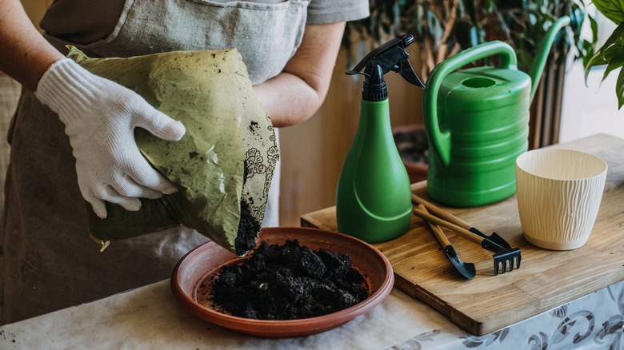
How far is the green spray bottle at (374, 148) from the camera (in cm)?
112.8
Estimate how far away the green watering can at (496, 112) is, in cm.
126.9
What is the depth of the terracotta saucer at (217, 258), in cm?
101.7
